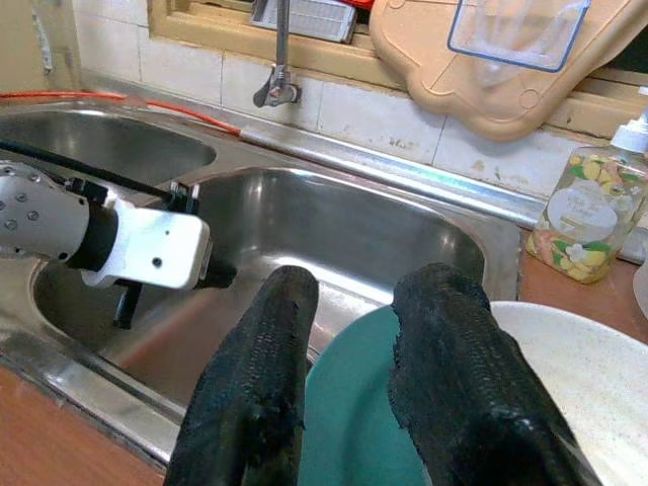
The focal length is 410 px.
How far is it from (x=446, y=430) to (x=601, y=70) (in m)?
0.573

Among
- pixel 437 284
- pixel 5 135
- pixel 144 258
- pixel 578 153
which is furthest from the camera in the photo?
pixel 5 135

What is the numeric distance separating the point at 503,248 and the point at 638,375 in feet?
0.810

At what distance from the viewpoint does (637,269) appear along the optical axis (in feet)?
1.458

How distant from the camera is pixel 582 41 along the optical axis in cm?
43.5

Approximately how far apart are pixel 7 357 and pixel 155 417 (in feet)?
0.312

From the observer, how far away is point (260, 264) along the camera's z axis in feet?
1.900

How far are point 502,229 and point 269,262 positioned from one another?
309 mm

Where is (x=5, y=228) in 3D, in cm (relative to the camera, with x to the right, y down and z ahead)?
(-17.8, -0.5, 22.9)

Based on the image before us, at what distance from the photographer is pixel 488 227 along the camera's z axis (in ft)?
1.557

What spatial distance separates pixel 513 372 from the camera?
0.063 meters

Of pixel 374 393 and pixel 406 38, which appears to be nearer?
pixel 374 393

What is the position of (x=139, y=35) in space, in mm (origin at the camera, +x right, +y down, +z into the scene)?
(-328, -360, 726)

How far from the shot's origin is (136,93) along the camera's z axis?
2.469 ft

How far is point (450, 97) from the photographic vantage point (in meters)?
0.508

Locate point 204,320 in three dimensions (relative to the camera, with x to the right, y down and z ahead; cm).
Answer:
(-14.4, 10.1, 49.3)

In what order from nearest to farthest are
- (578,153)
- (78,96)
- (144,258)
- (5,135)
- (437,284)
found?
(437,284) → (144,258) → (578,153) → (5,135) → (78,96)

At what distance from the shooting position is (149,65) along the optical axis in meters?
0.736

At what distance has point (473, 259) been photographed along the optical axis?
432 millimetres

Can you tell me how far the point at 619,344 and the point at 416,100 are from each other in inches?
16.00

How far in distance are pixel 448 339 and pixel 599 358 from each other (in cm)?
18.6

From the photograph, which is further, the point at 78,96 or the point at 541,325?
the point at 78,96

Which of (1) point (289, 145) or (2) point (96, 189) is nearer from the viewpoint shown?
(2) point (96, 189)
